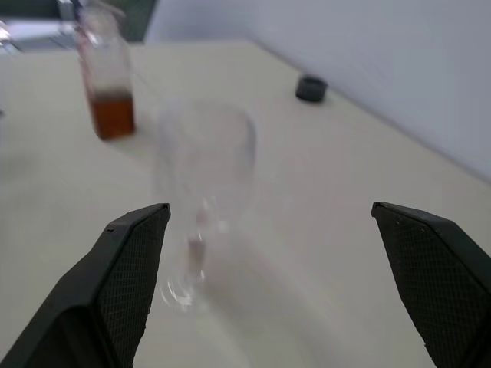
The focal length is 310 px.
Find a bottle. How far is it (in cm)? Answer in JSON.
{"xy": [103, 49], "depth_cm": 37.5}
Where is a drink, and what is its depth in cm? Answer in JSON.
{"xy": [111, 109], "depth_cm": 41.9}
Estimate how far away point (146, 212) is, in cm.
9.0
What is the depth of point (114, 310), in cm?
6.2
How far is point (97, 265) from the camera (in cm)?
6.3
